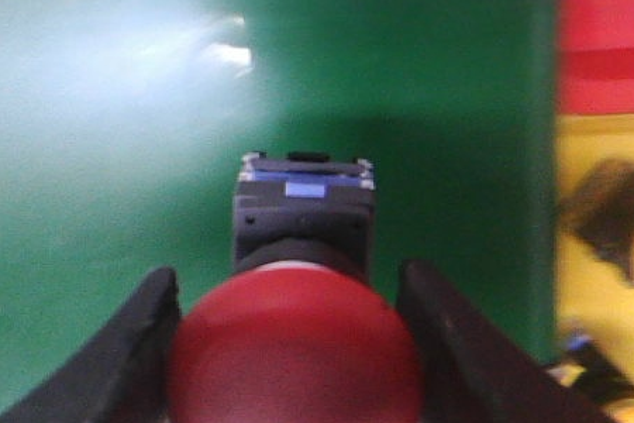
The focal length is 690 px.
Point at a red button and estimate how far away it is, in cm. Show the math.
Position in the image: (295, 372)
Edge pixels: (169, 375), (420, 375)
Span in the image = 420 − 169 = 251 px
Actual span ≈ 3.4 cm
Depth = focal length × actual span / span in the image = 690 × 3.4 / 251 = 9.3 cm
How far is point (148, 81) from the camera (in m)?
0.22
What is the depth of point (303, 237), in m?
0.12
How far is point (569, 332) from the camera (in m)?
0.31
